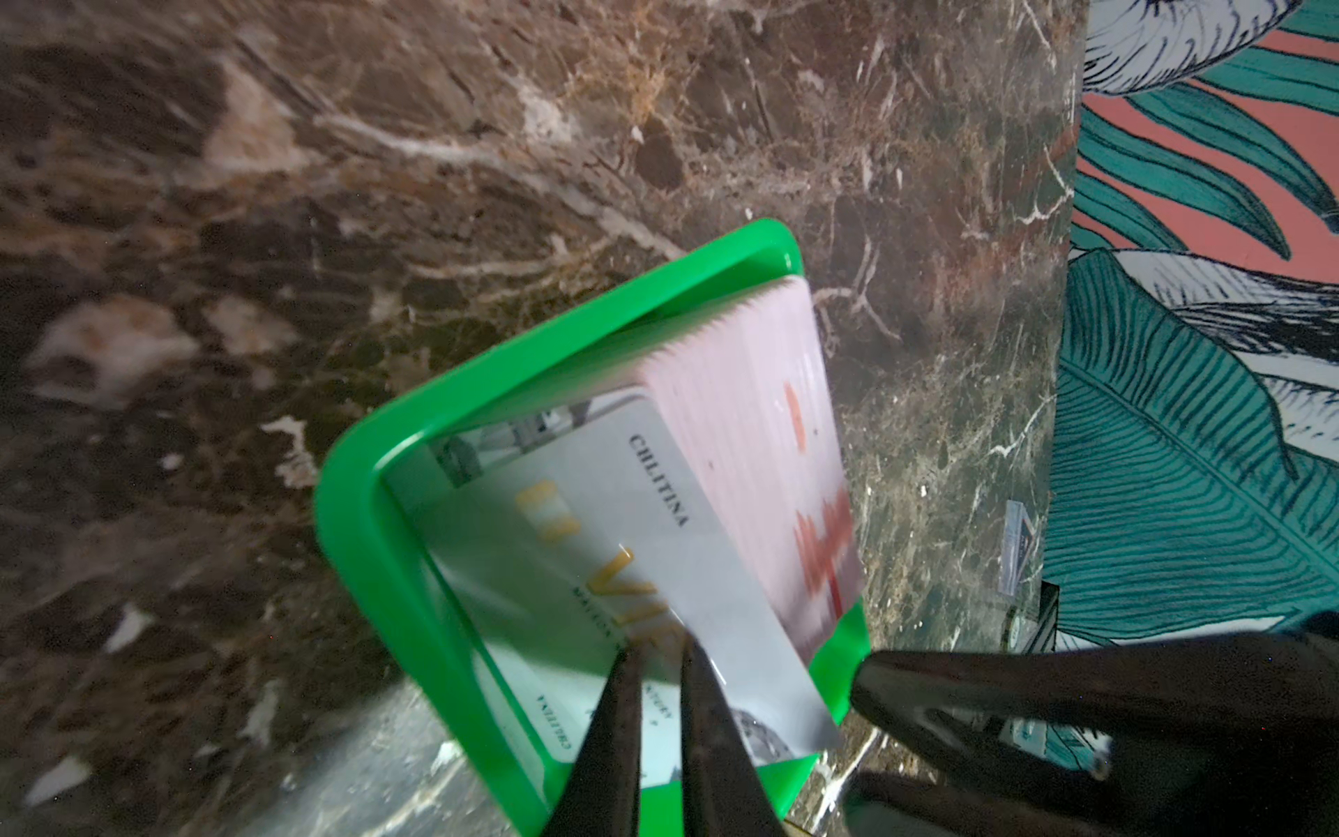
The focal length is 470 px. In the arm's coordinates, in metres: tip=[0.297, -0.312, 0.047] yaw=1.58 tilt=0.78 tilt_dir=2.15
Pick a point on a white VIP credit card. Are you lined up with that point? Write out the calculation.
White VIP credit card: pixel (579, 545)
Spot straight below the gripper: (651, 675)
Offset right in the picture ≈ -0.015 m
Offset up in the picture ≈ 0.028 m
Picture right, in the arm's axes = (cos(yaw), sin(yaw)) = (cos(1.58), sin(1.58)) = (-0.009, 1.000)
Picture up, in the arm's axes = (-sin(yaw), cos(yaw)) = (-1.000, -0.009)
Move = offset right · picture right + offset up · picture up = -0.015 · (-0.009, 1.000) + 0.028 · (-1.000, -0.009) = (-0.028, -0.015) m
Goal = tip + move = (0.297, -0.312) + (-0.028, -0.015) = (0.269, -0.327) m
Distance to move = √((-0.028)² + (-0.015)²) = 0.032 m
Lined up (within 0.02 m)? 0.032 ≥ 0.02, so no
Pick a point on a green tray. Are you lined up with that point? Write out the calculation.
Green tray: pixel (750, 263)
Spot straight below the gripper: (651, 675)
Offset right in the picture ≈ 0.018 m
Offset up in the picture ≈ 0.077 m
Picture right, in the arm's axes = (cos(yaw), sin(yaw)) = (cos(1.58), sin(1.58)) = (-0.009, 1.000)
Picture up, in the arm's axes = (-sin(yaw), cos(yaw)) = (-1.000, -0.009)
Move = offset right · picture right + offset up · picture up = 0.018 · (-0.009, 1.000) + 0.077 · (-1.000, -0.009) = (-0.077, 0.017) m
Goal = tip + move = (0.297, -0.312) + (-0.077, 0.017) = (0.220, -0.295) m
Distance to move = √((-0.077)² + 0.017²) = 0.079 m
Lined up (within 0.02 m)? 0.079 ≥ 0.02, so no
